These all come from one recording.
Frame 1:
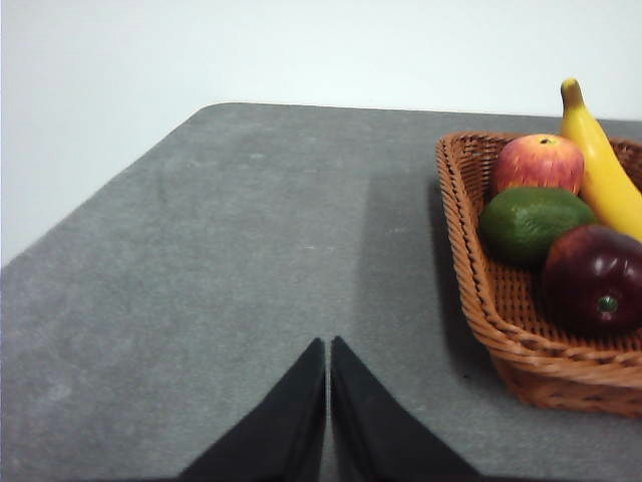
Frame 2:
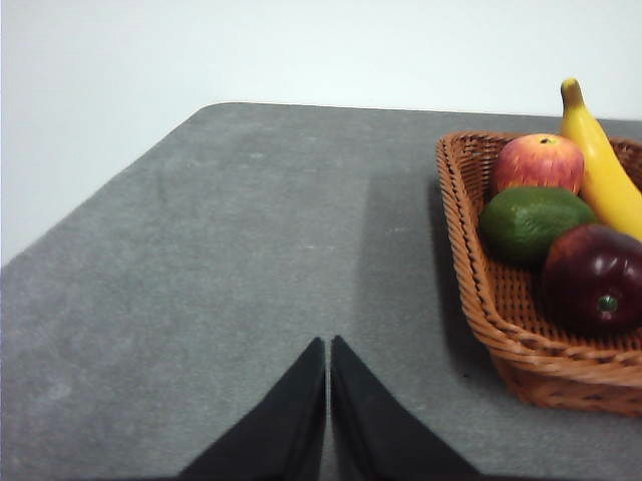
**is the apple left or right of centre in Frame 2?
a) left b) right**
b)

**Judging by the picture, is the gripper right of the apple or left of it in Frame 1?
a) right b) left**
b)

